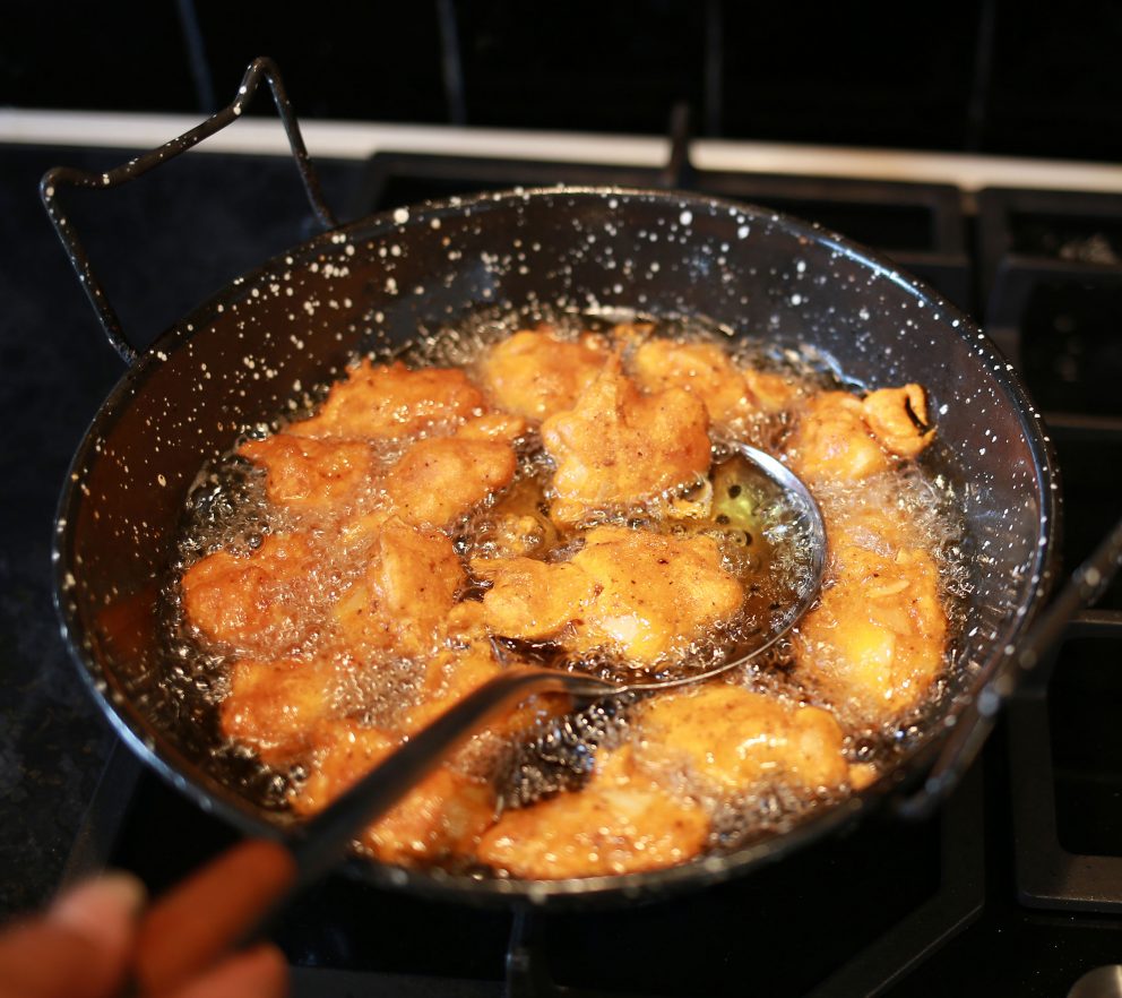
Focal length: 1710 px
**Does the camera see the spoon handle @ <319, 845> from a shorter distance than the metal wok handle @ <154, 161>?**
Yes

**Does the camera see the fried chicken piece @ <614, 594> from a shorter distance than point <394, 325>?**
Yes

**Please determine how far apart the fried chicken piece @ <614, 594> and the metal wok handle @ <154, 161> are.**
17.3 centimetres

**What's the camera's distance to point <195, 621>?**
47.7 centimetres

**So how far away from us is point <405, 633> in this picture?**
46.7 centimetres

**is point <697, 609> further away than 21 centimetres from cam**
Yes

